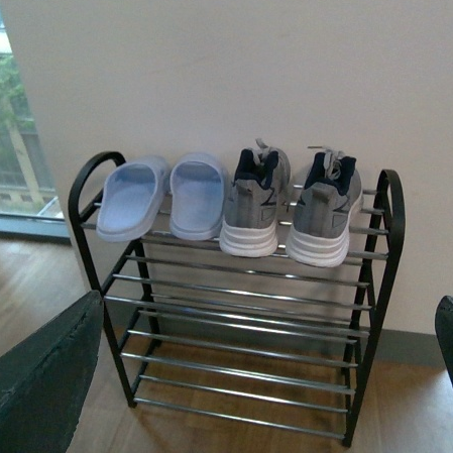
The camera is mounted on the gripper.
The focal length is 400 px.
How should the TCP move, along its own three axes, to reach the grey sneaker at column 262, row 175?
24 millimeters right / 152 millimeters down / 415 millimeters forward
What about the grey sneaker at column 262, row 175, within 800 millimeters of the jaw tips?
Yes
